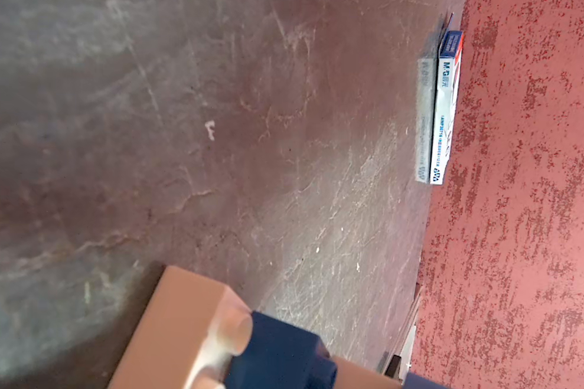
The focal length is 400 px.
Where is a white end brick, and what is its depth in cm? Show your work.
Location: (170, 355)
Opposite edges: (136, 328), (226, 373)
Apparent span = √((226 − 136)² + (373 − 328)²) = 101 px
Actual span ≈ 2.3 cm
Depth = focal length × actual span / apparent span = 400 × 2.3 / 101 = 9.1 cm
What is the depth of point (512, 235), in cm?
63.6
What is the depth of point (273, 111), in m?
0.139
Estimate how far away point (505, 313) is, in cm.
66.5
